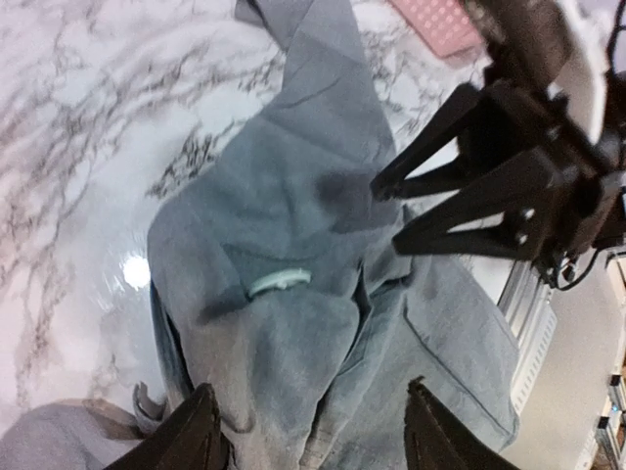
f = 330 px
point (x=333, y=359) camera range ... 0.18 m
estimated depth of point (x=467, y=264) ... 0.33 m
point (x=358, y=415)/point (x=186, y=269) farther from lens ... Point (x=358, y=415)
